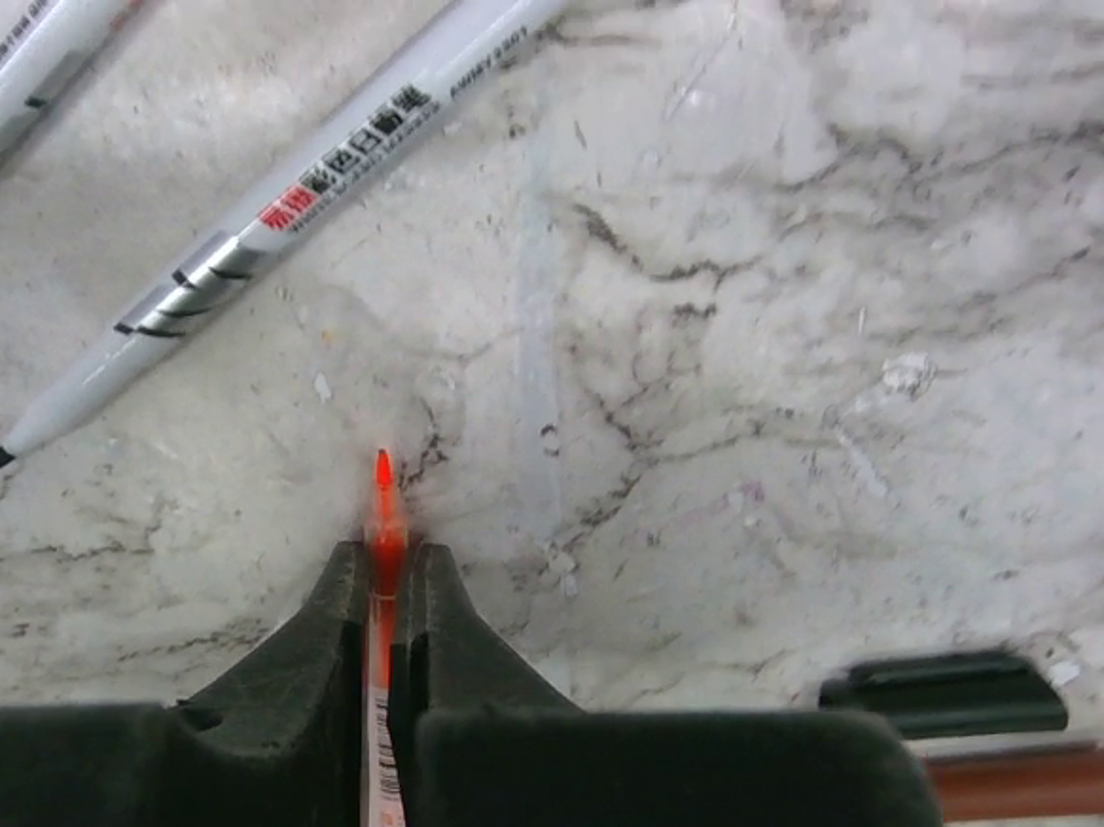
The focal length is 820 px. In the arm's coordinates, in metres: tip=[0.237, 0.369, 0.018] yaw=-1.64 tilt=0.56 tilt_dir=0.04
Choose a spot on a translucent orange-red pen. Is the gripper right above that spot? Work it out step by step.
Translucent orange-red pen: at (383, 517)
Going straight down, the gripper lands at: (398, 552)
Offset right in the image ≈ -0.003 m
Offset up in the image ≈ 0.008 m
Image right, in the arm's axes = (cos(yaw), sin(yaw)) = (cos(-1.64), sin(-1.64)) = (-0.069, -0.998)
Image up, in the arm's axes = (-sin(yaw), cos(yaw)) = (0.998, -0.069)
Move = offset right × image right + offset up × image up = -0.003 × (-0.069, -0.998) + 0.008 × (0.998, -0.069) = (0.008, 0.002) m
New position = tip + move = (0.237, 0.369) + (0.008, 0.002) = (0.245, 0.371) m
Distance to move = √(0.008² + 0.002²) = 0.008 m
Lined up (within 0.02 m)? 0.008 < 0.02, so yes
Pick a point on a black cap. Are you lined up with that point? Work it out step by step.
Black cap: at (945, 695)
Going straight down, the gripper lands at: (398, 552)
Offset right in the image ≈ 0.104 m
Offset up in the image ≈ -0.027 m
Image right, in the arm's axes = (cos(yaw), sin(yaw)) = (cos(-1.64), sin(-1.64)) = (-0.069, -0.998)
Image up, in the arm's axes = (-sin(yaw), cos(yaw)) = (0.998, -0.069)
Move = offset right × image right + offset up × image up = 0.104 × (-0.069, -0.998) + (-0.027) × (0.998, -0.069) = (-0.034, -0.102) m
New position = tip + move = (0.237, 0.369) + (-0.034, -0.102) = (0.203, 0.267) m
Distance to move = √((-0.034)² + (-0.102)²) = 0.108 m
Lined up (within 0.02 m)? 0.108 ≥ 0.02, so no
